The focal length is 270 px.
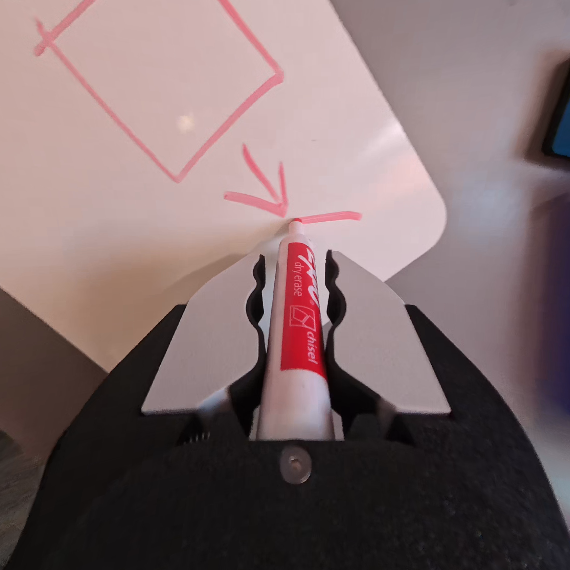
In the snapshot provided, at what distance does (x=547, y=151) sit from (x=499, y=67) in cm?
5.4

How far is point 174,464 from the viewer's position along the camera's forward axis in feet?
0.170

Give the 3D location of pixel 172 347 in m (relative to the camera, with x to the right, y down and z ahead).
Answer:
(-0.032, 0.017, 0.080)

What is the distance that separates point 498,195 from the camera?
0.153m

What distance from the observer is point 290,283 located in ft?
0.333

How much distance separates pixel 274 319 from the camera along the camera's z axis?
9.1 cm

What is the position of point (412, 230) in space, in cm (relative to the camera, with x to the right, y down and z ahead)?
(7.6, -3.3, 15.8)

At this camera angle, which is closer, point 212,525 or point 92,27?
point 212,525

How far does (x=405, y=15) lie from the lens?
12.4 cm

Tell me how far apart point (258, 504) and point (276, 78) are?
0.532 ft

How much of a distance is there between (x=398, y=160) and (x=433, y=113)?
0.029 m

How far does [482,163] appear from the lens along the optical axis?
0.147 meters

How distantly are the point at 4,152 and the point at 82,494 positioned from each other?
0.561 ft

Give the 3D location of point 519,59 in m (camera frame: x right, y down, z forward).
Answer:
(0.121, -0.117, 0.130)

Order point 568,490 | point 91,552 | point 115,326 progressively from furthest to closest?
point 568,490 > point 115,326 > point 91,552

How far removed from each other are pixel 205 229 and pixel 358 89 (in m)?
0.109

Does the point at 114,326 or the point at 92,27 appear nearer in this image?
the point at 92,27

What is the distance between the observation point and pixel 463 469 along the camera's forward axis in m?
0.052

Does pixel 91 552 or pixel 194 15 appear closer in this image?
pixel 91 552

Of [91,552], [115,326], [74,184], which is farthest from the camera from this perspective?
[115,326]

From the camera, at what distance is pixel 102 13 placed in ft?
0.398

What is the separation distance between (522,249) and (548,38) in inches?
4.35

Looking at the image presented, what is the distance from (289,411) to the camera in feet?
0.210
